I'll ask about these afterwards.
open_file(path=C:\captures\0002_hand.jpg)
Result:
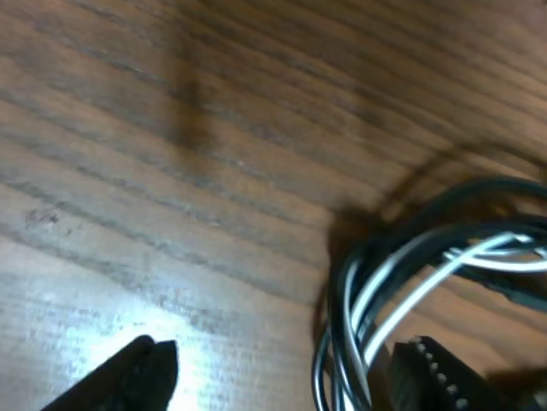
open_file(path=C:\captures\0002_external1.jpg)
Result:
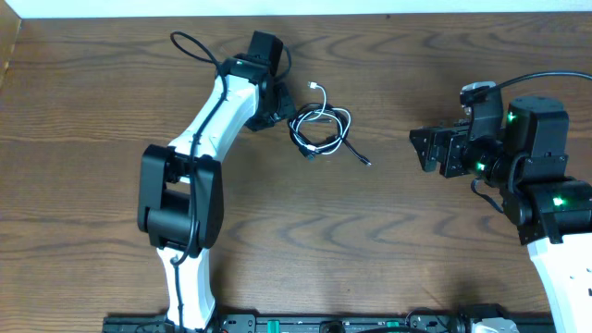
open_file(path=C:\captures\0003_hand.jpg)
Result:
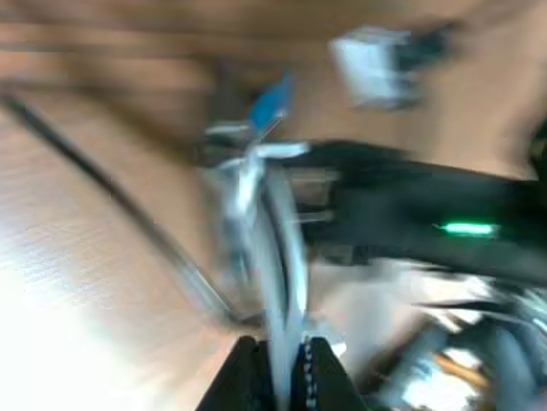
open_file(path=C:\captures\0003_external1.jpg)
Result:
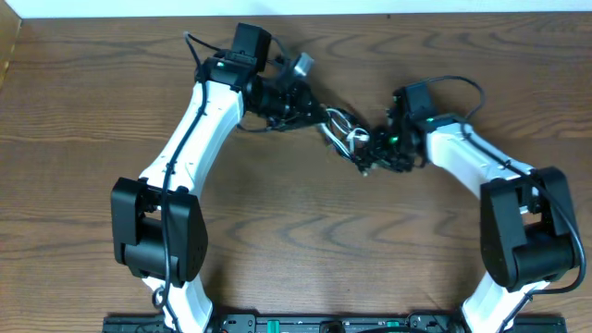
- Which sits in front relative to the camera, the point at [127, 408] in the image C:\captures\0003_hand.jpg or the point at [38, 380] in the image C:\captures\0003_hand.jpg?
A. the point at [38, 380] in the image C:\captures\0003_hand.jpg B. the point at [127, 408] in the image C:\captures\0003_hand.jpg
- A
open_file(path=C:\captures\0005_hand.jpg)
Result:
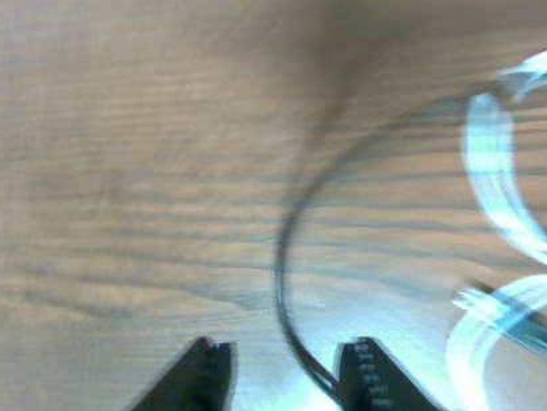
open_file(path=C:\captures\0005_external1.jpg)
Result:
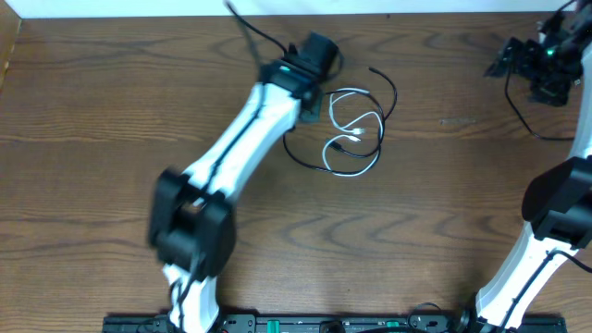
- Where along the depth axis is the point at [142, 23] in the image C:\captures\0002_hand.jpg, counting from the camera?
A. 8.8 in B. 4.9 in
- B
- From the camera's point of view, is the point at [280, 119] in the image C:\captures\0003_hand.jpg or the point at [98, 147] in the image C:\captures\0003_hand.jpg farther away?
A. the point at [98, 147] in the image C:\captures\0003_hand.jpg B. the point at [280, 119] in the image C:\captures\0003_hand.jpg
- B
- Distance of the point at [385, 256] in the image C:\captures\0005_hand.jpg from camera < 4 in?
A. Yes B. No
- B
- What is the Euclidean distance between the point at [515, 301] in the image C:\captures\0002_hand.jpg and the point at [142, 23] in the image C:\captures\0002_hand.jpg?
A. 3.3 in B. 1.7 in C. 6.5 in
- C
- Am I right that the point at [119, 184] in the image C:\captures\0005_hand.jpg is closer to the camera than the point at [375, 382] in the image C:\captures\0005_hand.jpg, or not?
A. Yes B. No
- B
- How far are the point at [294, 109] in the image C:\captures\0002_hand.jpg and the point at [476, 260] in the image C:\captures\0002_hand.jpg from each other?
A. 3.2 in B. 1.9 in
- A
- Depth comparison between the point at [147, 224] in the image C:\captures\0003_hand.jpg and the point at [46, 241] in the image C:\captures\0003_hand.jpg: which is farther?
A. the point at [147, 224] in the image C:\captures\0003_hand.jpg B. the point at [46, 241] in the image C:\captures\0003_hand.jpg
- A
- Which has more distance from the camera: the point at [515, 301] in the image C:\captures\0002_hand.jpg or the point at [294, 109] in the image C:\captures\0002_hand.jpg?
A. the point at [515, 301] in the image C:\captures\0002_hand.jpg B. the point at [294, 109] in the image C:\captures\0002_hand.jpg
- A
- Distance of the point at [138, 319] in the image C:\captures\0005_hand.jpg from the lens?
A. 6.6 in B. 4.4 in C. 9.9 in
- C
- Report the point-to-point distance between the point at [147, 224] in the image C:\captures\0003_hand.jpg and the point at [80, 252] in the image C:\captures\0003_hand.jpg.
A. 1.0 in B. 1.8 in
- B
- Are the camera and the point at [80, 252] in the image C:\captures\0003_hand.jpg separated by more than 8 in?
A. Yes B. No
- A
